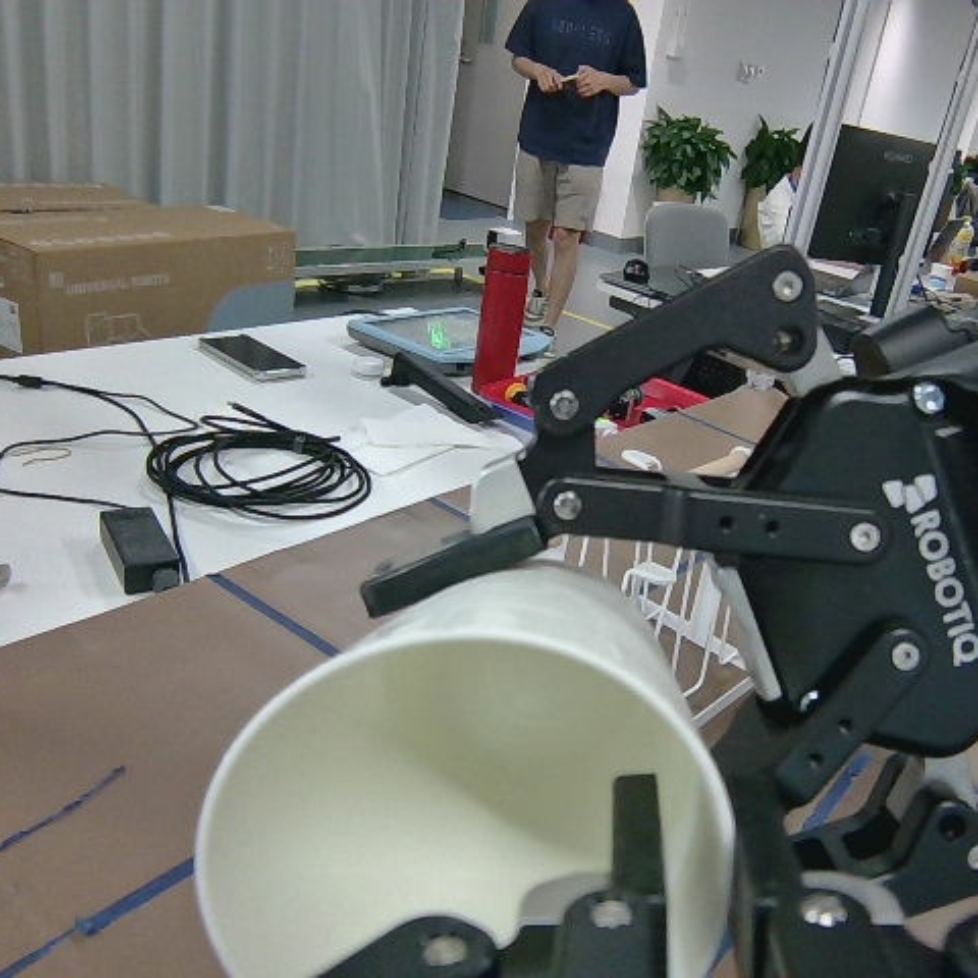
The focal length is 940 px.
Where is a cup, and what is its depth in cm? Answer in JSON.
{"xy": [424, 775], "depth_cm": 20.9}
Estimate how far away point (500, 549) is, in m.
0.181
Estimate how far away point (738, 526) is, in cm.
17.8
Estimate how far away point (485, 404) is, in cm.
132.1
